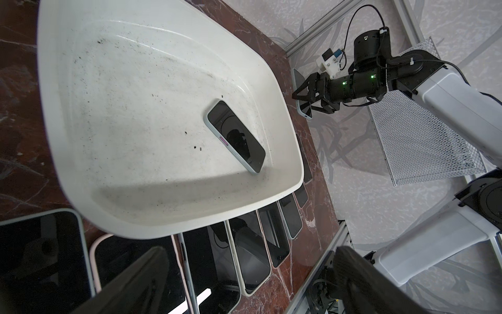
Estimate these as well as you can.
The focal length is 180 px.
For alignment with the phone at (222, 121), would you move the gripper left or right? From what I can see, left.
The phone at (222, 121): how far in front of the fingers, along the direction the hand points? Something like 258 millimeters.
